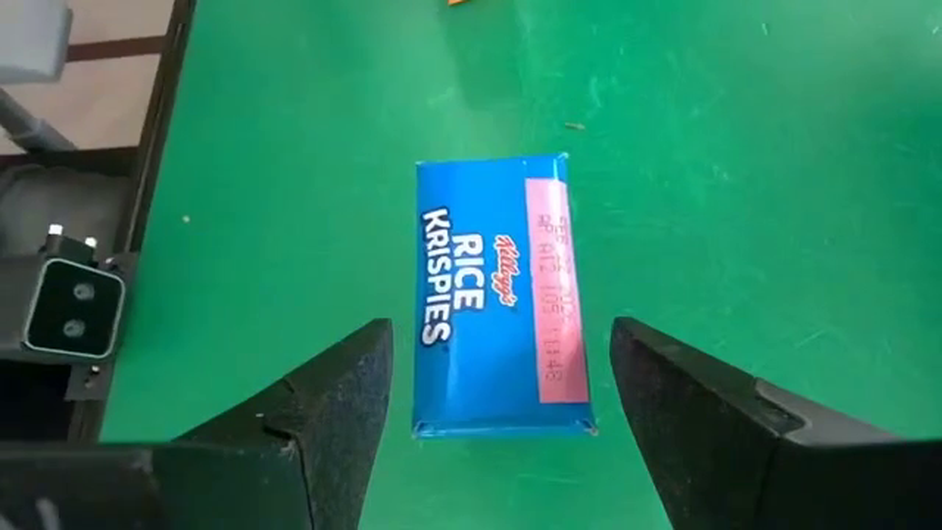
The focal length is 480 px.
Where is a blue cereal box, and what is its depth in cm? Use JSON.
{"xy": [502, 377], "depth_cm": 10.7}
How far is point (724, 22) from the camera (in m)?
0.28
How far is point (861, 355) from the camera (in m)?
0.21
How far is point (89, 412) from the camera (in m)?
0.24
